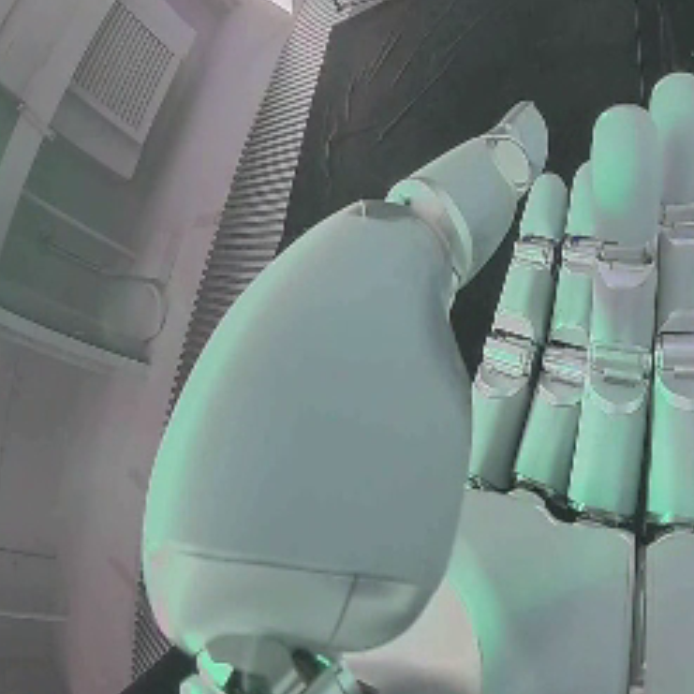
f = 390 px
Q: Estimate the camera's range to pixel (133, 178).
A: 194.4 cm
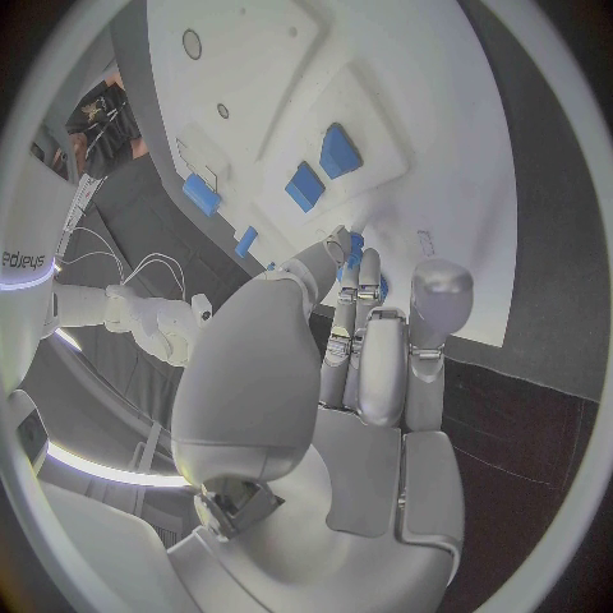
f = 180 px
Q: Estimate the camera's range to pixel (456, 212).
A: 7.3 cm
